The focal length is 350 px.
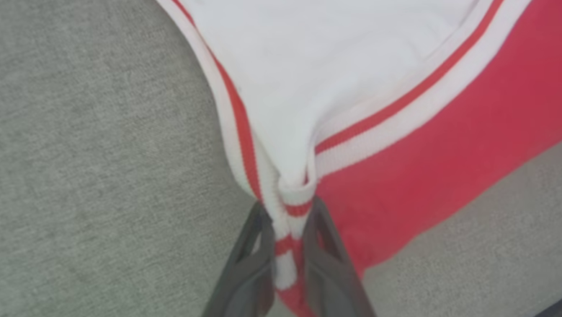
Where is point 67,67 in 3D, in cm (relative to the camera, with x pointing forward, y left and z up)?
(15.0, 8.7, 3.7)

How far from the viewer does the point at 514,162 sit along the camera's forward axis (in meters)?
0.16

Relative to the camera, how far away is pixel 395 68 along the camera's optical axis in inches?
5.87

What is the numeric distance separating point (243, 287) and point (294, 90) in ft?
0.28

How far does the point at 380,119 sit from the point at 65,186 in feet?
0.43

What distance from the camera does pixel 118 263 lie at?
14.2cm

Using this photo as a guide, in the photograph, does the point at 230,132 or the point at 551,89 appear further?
the point at 551,89

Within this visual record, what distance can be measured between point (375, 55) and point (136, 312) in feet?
0.47

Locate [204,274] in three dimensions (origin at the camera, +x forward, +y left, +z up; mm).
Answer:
(146, 31, -48)

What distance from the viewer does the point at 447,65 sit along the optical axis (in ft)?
0.50

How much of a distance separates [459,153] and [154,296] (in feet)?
0.47

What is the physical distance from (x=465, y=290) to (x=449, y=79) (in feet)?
0.33

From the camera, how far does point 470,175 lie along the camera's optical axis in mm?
154

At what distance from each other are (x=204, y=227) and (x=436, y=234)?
106mm

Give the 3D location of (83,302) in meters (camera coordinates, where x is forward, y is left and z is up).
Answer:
(0.140, 0.078, -0.057)

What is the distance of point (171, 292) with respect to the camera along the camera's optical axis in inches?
5.67

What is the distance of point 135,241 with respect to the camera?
144 millimetres

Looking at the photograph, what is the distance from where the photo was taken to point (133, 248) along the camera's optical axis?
143 millimetres

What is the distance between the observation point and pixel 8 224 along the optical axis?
0.14 meters
